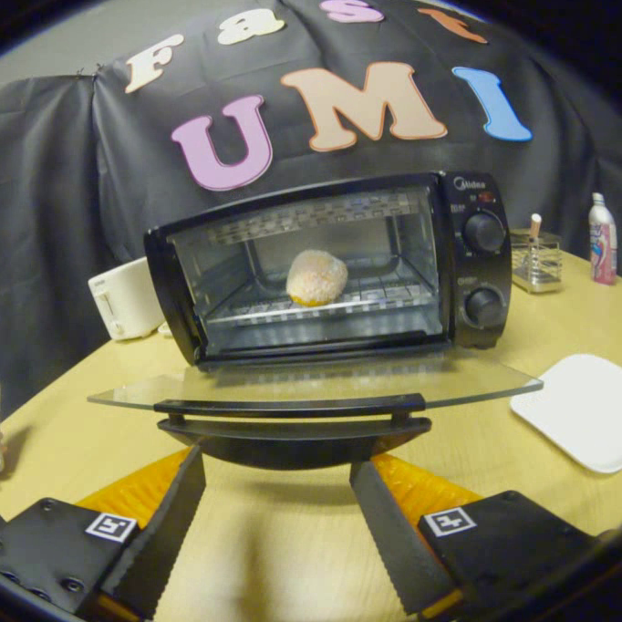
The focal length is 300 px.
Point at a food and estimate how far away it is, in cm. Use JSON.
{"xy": [316, 280], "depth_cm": 28.0}
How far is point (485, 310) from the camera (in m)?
0.22
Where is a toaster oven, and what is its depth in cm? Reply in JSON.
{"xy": [324, 219], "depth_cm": 26.8}
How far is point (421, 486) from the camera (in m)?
0.09
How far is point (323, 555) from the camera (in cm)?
12.6
